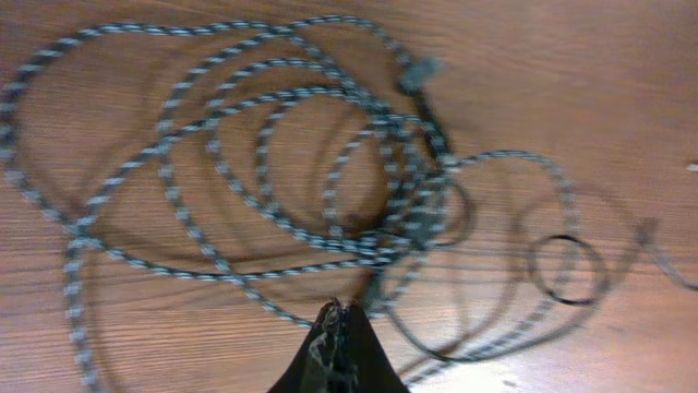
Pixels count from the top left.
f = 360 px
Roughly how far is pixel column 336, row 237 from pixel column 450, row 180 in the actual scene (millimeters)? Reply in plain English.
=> ~95 millimetres
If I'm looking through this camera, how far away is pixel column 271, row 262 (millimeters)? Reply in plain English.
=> Looks like 212 millimetres.
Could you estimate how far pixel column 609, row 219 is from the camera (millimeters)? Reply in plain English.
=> Roughly 312 millimetres from the viewpoint.
